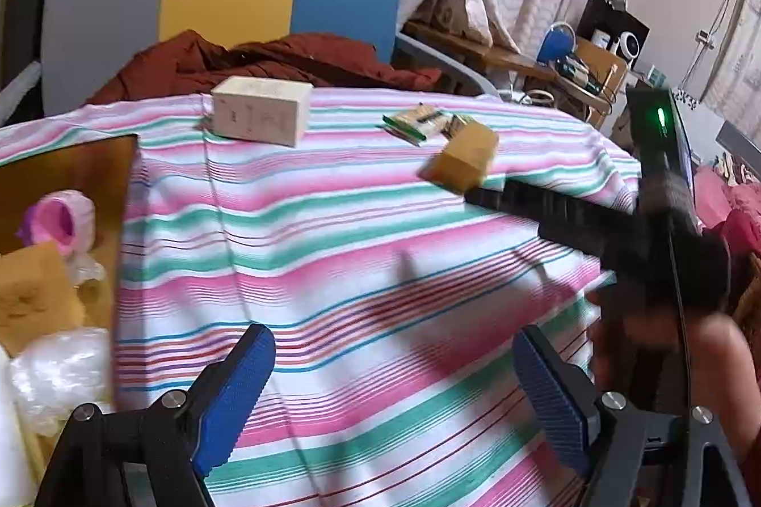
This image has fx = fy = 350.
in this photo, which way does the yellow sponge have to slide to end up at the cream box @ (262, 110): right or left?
left
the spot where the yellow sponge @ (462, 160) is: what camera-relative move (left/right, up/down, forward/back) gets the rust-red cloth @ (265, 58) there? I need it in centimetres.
29.4 cm to the right, 23.5 cm down and 20.1 cm back
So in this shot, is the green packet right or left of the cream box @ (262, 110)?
right
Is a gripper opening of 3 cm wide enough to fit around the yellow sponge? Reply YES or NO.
NO
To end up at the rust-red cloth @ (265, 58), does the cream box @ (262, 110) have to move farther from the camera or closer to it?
farther
